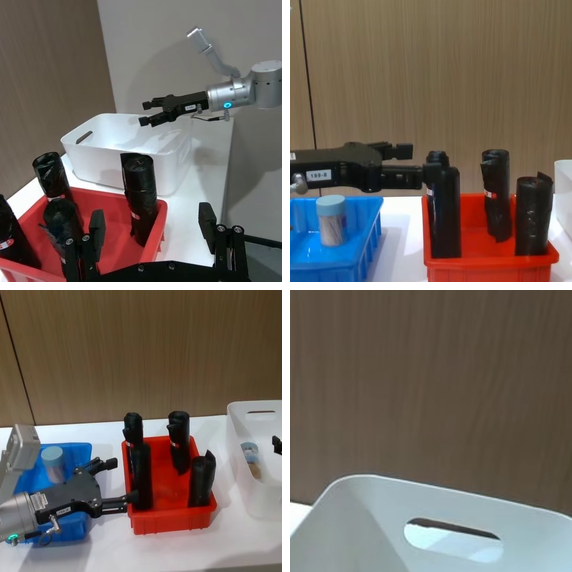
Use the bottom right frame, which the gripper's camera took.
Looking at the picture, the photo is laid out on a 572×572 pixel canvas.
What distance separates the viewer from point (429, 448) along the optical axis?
0.48 metres

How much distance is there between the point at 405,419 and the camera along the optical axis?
0.47 metres

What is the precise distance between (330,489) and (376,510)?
1.91 inches

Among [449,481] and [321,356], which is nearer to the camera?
[321,356]

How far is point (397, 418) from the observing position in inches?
18.42

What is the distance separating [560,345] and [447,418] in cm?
11.7

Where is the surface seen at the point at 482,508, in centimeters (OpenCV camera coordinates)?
(3.8, 5.9, 35.7)

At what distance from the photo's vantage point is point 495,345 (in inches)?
16.85

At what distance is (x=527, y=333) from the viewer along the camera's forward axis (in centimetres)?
42.0

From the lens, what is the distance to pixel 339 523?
358 mm

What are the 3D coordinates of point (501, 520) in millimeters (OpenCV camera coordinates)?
(53, 68, 358)

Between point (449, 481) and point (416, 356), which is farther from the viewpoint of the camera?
point (449, 481)

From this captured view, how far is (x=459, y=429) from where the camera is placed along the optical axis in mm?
464

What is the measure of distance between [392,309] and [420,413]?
0.10 m

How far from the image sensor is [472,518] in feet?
1.19

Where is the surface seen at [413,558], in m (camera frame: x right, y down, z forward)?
(-0.015, 0.107, 0.386)

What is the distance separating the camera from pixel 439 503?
0.36 meters

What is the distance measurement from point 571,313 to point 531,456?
13.3cm

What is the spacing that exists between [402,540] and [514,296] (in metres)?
0.22

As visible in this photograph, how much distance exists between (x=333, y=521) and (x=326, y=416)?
0.16m
